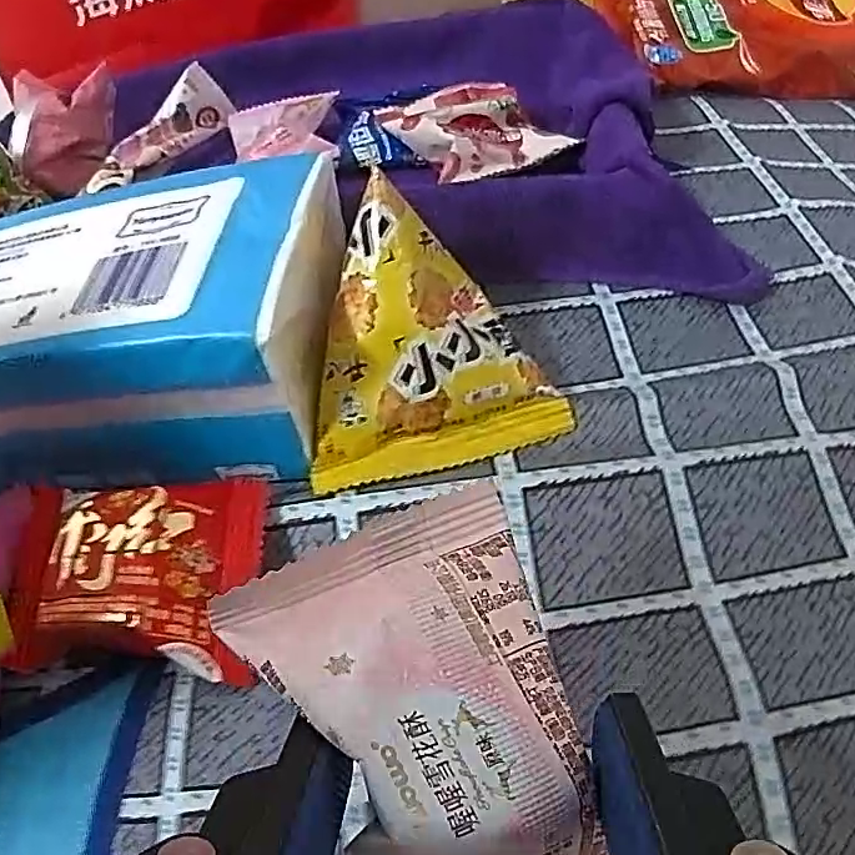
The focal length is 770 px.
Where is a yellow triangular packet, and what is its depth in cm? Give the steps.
Pixel: (427, 385)
Edge pixels: (318, 417), (481, 291)
Size in the image = sqrt((481 - 318)**2 + (417 - 291)**2) = 206 px
Physical size ~ 5.7 cm
Depth = focal length * physical size / size in the image = 770 * 5.7 / 206 = 21.3 cm
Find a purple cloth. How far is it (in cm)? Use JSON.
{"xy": [614, 221], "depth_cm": 23.2}
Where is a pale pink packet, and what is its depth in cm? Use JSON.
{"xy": [406, 638], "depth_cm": 11.0}
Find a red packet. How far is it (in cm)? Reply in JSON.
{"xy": [121, 571], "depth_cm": 17.1}
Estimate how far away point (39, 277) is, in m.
0.19
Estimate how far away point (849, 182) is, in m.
0.28
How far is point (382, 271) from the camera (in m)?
0.19
